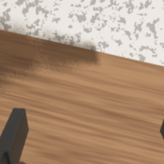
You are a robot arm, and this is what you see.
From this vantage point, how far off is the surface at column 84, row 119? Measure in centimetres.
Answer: 18.3 cm
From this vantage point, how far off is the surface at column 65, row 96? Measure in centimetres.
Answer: 18.2 cm
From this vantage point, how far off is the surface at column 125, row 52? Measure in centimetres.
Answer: 17.9 cm
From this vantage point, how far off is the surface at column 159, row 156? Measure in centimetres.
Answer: 18.5 cm
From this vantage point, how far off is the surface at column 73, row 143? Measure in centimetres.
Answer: 18.4 cm
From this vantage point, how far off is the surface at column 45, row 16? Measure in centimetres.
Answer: 17.7 cm
